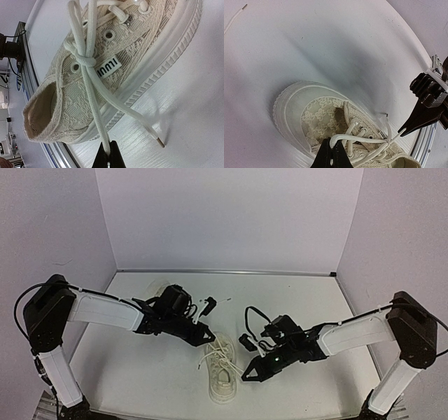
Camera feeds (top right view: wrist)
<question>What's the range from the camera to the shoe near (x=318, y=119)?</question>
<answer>13.3 centimeters</answer>
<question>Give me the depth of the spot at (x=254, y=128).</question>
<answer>13.1 centimeters</answer>
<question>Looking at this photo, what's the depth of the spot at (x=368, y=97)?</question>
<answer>21.9 centimeters</answer>
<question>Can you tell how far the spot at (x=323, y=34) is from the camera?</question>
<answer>22.1 centimeters</answer>
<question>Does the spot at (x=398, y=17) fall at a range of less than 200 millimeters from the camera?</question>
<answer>no</answer>
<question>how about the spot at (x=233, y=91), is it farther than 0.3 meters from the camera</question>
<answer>no</answer>
